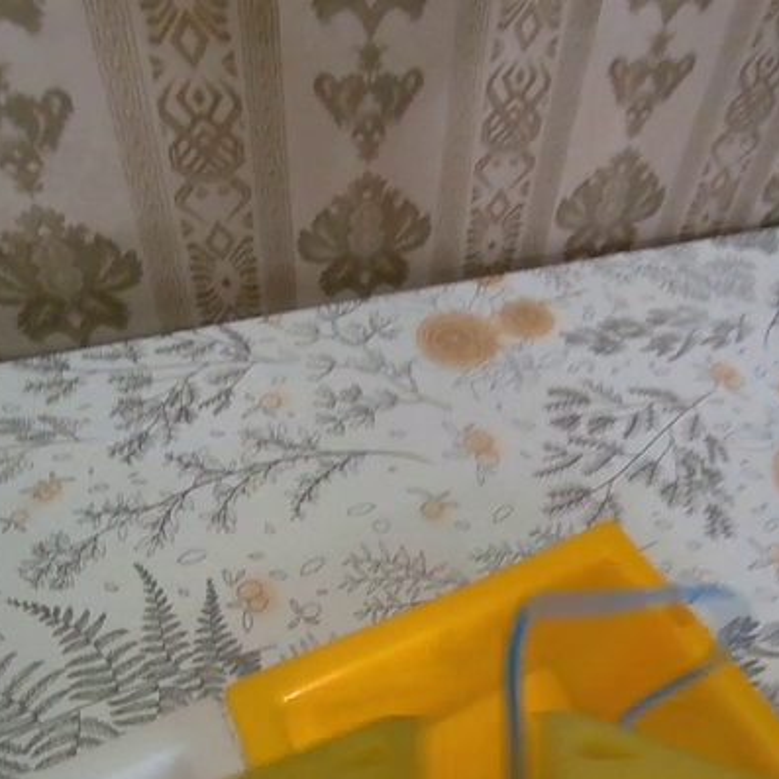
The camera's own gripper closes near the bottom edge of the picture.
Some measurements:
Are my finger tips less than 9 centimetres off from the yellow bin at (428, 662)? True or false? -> false
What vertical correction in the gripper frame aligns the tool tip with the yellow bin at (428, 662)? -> down: 6.6 centimetres
